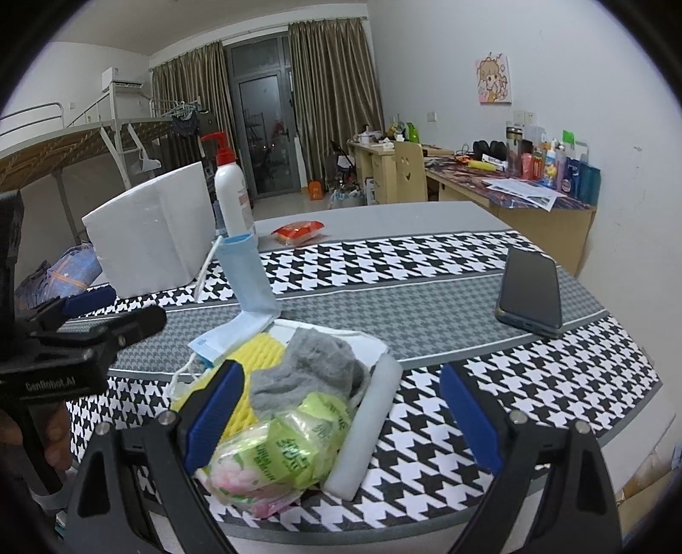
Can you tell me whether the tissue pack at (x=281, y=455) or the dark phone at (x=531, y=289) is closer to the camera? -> tissue pack
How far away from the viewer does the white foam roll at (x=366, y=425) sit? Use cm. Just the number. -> 14.9
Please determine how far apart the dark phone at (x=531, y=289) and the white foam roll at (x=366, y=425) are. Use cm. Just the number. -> 22.7
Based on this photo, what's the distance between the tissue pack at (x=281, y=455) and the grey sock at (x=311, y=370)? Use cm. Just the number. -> 6.2
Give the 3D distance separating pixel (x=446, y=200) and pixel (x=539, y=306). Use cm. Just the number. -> 74.4
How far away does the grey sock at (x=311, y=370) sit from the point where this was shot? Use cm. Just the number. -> 16.0
